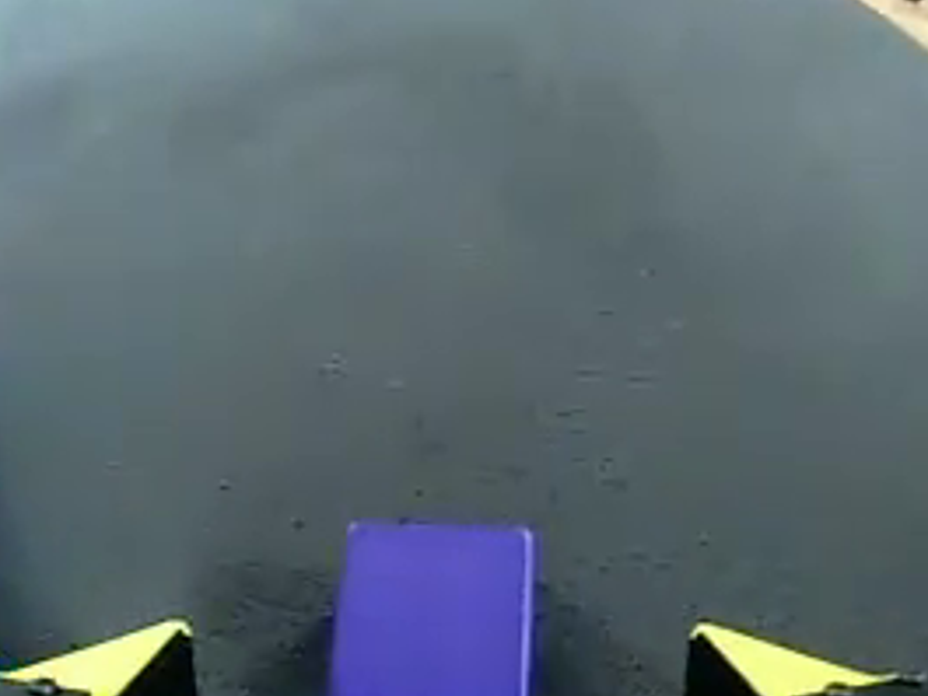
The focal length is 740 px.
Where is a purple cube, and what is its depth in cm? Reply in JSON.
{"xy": [435, 620], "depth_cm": 10.4}
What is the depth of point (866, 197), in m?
0.172
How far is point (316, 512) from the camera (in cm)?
14.8
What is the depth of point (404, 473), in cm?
15.0
